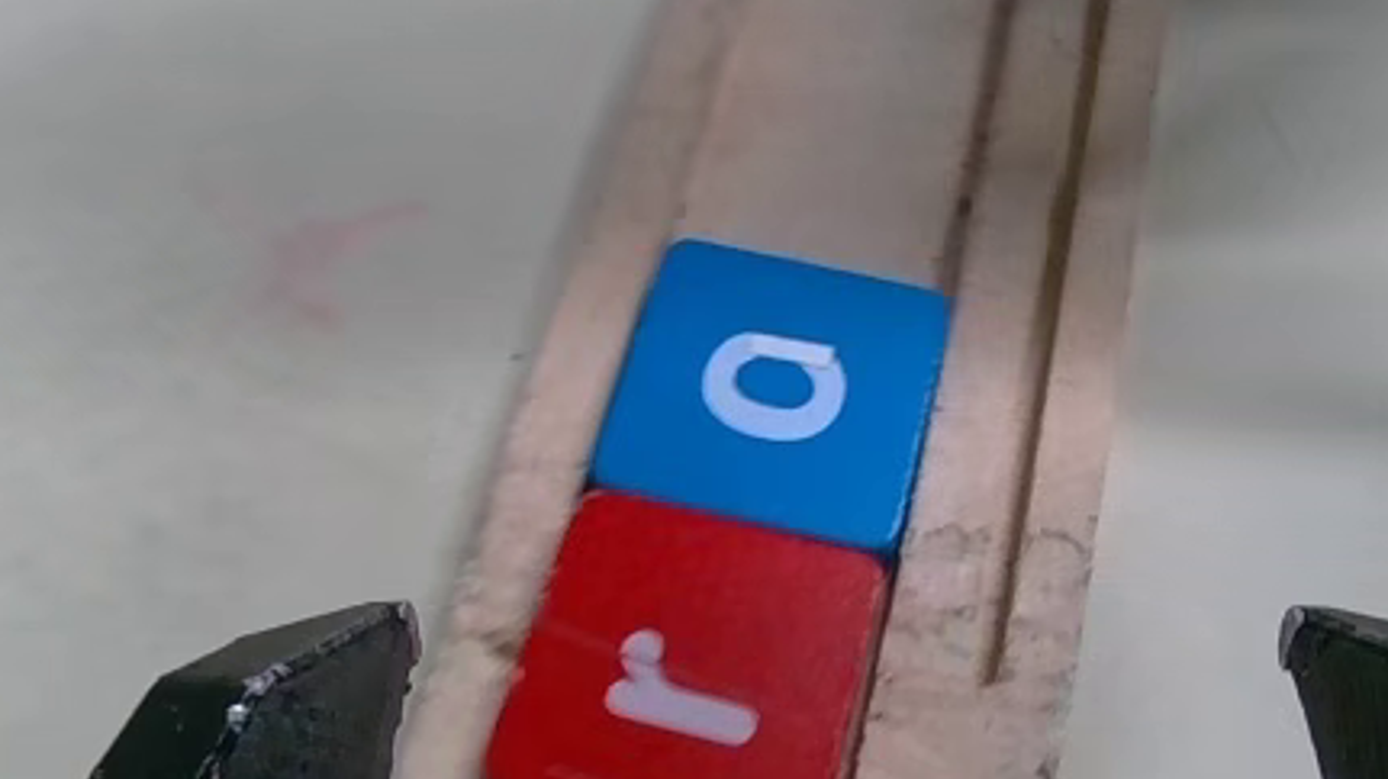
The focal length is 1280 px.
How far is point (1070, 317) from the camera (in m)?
0.16
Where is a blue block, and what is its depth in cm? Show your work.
Position in the image: (777, 384)
Endpoints: (630, 357), (925, 425)
Apparent span = √((925 - 630)² + (425 - 357)²) = 303 px
Real span ≈ 3.5 cm
Distance = focal length · real span / apparent span = 1280 · 3.5 / 303 = 14.8 cm
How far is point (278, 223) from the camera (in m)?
0.17
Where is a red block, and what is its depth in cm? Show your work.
Position in the image: (690, 680)
Endpoints: (530, 639), (850, 727)
Apparent span = √((850 - 530)² + (727 - 639)²) = 332 px
Real span ≈ 3.4 cm
Distance = focal length · real span / apparent span = 1280 · 3.4 / 332 = 13.1 cm
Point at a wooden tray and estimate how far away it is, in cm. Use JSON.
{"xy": [900, 72], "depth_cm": 17.8}
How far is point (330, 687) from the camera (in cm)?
8.5
